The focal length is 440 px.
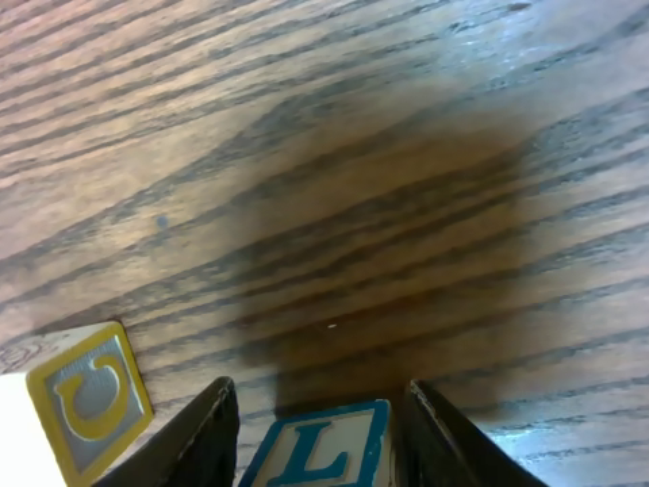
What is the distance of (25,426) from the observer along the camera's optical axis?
0.087 meters

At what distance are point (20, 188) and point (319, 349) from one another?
8.7cm

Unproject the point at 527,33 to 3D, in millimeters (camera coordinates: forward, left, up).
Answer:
(79, -37, 38)

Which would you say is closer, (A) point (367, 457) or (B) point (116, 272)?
(A) point (367, 457)

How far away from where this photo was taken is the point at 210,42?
9.3cm

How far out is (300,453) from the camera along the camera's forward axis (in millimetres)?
88

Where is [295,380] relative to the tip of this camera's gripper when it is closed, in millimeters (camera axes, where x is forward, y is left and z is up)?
(10, 5, 2)

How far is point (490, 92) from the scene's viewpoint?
0.083 meters

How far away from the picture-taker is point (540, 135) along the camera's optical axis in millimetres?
83

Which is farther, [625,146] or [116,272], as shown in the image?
[116,272]

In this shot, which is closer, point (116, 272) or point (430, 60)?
point (430, 60)

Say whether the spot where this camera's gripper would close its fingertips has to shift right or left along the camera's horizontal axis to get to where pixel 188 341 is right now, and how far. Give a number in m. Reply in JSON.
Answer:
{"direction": "left", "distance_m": 0.032}

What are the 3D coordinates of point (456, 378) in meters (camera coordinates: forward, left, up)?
(0.096, -0.029, -0.029)

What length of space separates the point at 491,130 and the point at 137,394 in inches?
4.10

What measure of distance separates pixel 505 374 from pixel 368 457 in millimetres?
35

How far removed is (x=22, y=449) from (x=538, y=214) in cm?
11.4

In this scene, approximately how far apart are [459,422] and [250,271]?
0.054m

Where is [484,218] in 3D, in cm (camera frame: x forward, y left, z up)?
(8.8, -3.2, 0.5)

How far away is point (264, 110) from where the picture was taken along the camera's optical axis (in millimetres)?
93

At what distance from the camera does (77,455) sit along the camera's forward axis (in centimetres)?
9.1

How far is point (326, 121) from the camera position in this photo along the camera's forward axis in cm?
9.1

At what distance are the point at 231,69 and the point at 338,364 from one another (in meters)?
0.070

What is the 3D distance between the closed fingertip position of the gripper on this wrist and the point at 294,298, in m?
0.023

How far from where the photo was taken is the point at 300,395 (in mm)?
106

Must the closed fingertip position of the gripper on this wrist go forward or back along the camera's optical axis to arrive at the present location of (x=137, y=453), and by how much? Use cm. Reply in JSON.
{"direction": "back", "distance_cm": 3.3}
